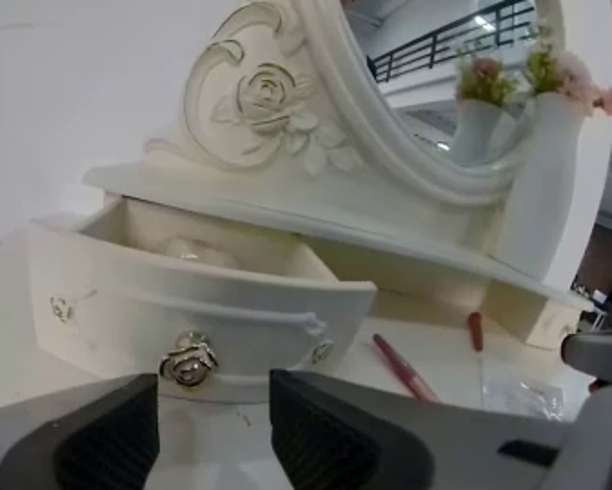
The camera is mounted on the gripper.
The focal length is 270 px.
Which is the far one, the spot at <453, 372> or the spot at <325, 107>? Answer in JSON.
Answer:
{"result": "spot at <325, 107>"}
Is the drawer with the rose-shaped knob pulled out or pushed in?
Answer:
It is pulled out.
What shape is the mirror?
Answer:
Oval or rounded
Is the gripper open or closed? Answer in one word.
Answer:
Open
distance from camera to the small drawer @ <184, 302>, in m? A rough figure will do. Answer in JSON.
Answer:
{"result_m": 0.11}
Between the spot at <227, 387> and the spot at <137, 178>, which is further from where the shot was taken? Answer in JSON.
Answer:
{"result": "spot at <137, 178>"}
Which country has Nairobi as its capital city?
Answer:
Nairobi is the capital of Kenya.
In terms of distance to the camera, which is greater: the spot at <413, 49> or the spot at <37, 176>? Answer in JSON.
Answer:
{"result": "spot at <413, 49>"}
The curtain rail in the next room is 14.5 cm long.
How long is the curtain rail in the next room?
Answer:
The curtain rail is 14.5 cm long.
